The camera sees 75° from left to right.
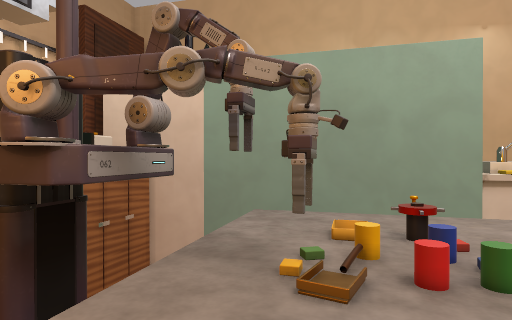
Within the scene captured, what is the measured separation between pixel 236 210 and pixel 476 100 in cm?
180.6

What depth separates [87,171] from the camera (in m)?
0.672

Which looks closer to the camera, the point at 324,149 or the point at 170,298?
the point at 170,298

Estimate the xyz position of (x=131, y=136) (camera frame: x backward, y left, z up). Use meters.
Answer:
(-0.983, 0.364, 0.069)

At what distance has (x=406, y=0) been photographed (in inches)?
121.94

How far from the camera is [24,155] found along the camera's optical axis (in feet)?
2.132

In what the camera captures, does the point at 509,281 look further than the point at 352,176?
No

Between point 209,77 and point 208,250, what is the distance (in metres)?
0.454

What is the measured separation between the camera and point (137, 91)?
0.683 meters

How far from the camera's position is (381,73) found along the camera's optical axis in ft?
7.602

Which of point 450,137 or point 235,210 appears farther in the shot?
point 235,210

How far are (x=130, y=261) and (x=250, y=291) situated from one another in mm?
2253

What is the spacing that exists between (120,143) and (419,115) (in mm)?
2357

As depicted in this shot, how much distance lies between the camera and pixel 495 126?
9.553ft

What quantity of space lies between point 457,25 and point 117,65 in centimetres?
326.6

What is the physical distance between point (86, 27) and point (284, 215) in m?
2.617

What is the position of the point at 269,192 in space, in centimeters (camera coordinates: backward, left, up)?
(-254.1, -10.2, -24.5)

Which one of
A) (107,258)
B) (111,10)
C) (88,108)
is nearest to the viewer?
(107,258)

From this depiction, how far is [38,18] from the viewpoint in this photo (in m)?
1.655

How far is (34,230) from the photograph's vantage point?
838 mm

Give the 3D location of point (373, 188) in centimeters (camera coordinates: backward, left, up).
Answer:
(-233.7, -81.6, -19.8)

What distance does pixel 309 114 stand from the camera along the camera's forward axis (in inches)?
27.08

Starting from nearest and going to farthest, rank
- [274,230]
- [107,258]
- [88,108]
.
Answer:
[274,230]
[107,258]
[88,108]
